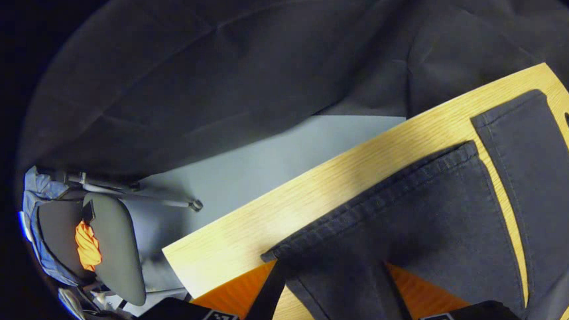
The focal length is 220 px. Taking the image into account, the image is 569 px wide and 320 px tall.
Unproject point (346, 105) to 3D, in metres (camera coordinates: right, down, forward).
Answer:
(0.281, -0.300, 0.946)

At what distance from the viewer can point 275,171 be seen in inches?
40.74

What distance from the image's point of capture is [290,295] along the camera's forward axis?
0.149m

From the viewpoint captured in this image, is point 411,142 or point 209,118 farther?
point 209,118

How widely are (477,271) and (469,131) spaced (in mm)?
159

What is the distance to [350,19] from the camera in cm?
40.9

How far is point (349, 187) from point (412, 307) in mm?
107

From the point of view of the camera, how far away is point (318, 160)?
1008 mm

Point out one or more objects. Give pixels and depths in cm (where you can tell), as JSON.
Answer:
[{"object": "wooden table", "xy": [321, 194], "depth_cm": 15.8}, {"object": "grey chair", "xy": [108, 248]}]

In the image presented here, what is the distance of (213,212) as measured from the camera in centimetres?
106.5

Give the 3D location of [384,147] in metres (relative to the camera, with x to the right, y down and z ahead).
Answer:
(0.079, -0.013, 0.157)

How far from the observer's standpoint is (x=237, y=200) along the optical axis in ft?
3.442

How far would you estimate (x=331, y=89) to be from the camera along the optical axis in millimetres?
728

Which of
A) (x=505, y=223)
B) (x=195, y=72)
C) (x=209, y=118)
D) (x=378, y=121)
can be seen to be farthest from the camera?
(x=378, y=121)

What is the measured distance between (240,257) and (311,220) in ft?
0.238

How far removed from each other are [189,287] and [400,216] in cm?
21.5

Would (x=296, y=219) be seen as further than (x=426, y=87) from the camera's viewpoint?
No

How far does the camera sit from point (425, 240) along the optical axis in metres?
0.132
